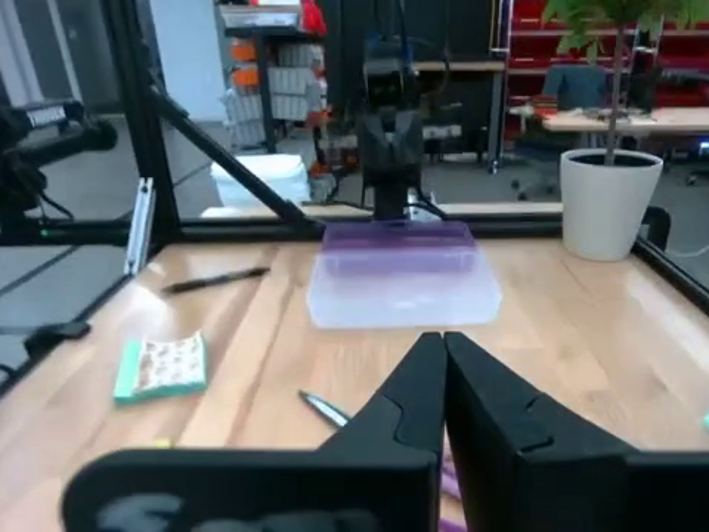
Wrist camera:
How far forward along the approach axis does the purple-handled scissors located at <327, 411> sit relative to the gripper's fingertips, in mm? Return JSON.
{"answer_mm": 238}
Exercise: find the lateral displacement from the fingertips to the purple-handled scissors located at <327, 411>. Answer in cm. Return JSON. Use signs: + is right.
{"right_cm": -7}
